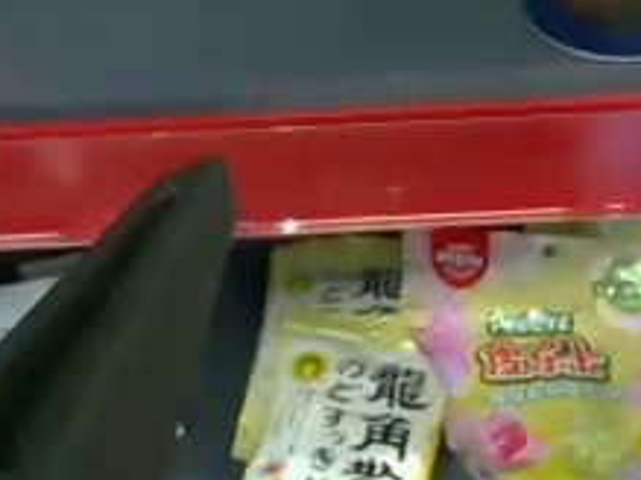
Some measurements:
How far from the camera would you say pixel (x=326, y=203) is? A rough figure will do.
roughly 321 millimetres
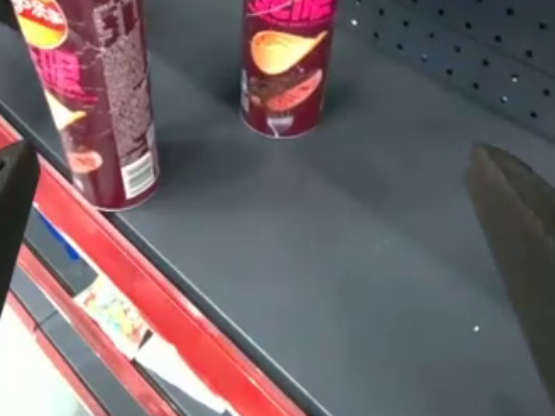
How far from the camera would you say pixel (x=9, y=195) is? A rough figure will do.
roughly 100 millimetres
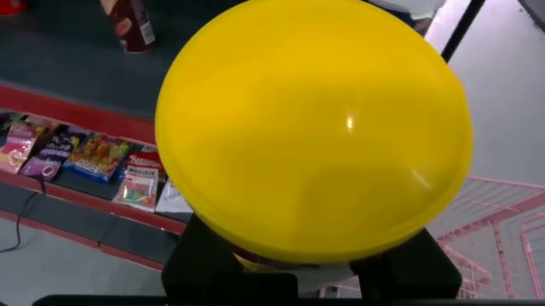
How far from the camera would you say pixel (x=69, y=252) is? A rough figure will do.
roughly 1198 millimetres
